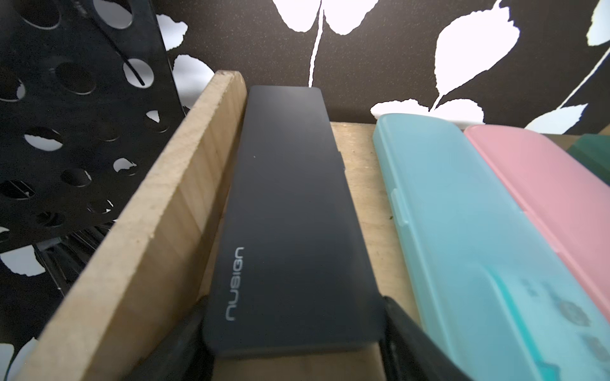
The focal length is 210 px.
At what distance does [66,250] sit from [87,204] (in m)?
0.09

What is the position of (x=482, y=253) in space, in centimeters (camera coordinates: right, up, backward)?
(9.1, -3.2, -10.6)

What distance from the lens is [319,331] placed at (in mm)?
75

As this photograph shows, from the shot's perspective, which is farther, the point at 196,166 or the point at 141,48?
the point at 141,48

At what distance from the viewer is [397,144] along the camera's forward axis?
0.17m

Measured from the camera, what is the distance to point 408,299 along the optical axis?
0.11 m

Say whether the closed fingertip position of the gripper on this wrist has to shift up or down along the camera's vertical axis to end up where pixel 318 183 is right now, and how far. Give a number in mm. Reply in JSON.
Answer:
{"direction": "up", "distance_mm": 51}

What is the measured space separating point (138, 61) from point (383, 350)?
0.825 feet

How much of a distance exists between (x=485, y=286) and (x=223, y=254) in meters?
0.12

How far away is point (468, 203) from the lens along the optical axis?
0.422 ft

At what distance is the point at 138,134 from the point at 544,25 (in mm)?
504

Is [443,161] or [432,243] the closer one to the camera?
[432,243]

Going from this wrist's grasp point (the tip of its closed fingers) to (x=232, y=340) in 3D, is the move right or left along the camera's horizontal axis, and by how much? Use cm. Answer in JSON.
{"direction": "left", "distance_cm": 2.2}

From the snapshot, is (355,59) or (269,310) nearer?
(269,310)

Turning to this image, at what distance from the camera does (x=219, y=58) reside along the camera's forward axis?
29.4 centimetres

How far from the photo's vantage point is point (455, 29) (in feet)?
0.91

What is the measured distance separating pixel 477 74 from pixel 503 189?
0.885 feet

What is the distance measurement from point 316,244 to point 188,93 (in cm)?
32.8

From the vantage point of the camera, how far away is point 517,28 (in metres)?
0.28

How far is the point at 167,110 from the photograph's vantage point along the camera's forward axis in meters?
0.21

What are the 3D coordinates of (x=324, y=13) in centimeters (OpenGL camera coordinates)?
(3.1, 19.8, -26.3)

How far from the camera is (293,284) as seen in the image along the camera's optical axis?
84 millimetres

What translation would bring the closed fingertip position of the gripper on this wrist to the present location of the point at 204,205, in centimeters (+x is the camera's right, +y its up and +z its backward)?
(-4.9, 4.1, -1.4)

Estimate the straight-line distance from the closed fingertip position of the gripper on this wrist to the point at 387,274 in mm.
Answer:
51

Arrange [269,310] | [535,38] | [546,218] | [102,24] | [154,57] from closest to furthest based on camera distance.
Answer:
1. [269,310]
2. [546,218]
3. [102,24]
4. [154,57]
5. [535,38]

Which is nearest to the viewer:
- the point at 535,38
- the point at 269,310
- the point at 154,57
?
the point at 269,310

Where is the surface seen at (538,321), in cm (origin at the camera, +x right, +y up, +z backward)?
(9.7, -5.2, -8.6)
